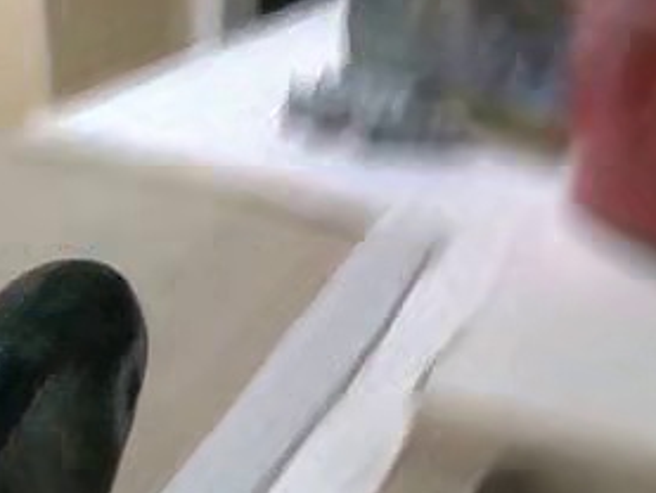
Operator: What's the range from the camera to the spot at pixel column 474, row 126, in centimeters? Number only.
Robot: 41.9
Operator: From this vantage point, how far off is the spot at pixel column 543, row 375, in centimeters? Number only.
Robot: 24.5
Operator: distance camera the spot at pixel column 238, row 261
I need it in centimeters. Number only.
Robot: 29.1
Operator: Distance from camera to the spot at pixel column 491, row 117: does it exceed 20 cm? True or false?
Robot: true
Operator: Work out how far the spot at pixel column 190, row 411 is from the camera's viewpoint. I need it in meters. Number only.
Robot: 0.221
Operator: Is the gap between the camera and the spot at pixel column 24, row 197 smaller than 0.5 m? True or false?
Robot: true
